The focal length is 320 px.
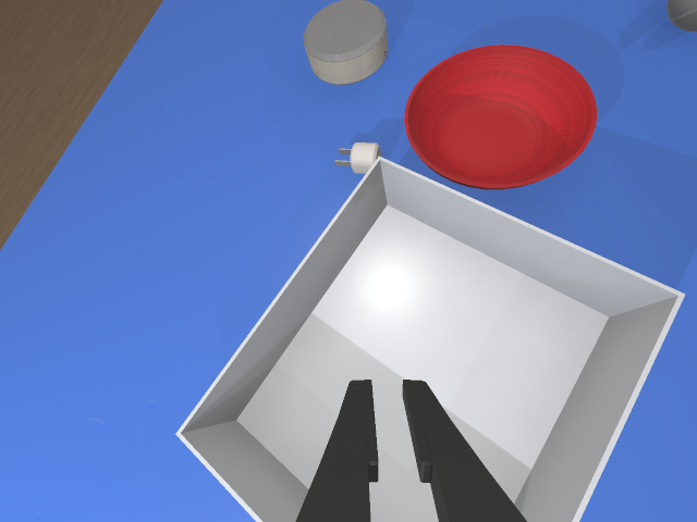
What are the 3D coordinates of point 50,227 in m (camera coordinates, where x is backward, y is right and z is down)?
(-0.356, -0.327, -0.037)

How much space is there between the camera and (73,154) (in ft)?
1.278

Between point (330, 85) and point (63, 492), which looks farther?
point (330, 85)

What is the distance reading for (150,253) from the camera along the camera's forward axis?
318 mm

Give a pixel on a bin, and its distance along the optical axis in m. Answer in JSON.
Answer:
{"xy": [452, 322], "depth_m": 0.239}

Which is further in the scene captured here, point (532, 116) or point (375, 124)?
point (375, 124)

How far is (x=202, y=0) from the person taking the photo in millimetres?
446

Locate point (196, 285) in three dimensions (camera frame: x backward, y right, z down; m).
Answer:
(-0.296, -0.139, 0.022)

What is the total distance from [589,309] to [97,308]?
0.415m

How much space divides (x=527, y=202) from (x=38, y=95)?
276.9 cm

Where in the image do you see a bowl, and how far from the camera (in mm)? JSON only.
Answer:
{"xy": [500, 116], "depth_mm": 288}

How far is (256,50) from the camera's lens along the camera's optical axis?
1.276 ft

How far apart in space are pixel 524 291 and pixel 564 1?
307mm

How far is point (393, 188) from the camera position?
249mm

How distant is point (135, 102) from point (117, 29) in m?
2.341

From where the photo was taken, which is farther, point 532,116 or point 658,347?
point 532,116

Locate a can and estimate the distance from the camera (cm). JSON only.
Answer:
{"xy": [346, 41], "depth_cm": 31.4}

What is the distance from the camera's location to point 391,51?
346mm

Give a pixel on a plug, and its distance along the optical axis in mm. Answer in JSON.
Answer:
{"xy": [361, 157], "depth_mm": 278}

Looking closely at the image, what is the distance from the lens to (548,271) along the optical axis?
21.7cm

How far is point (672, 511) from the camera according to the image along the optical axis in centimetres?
18.5
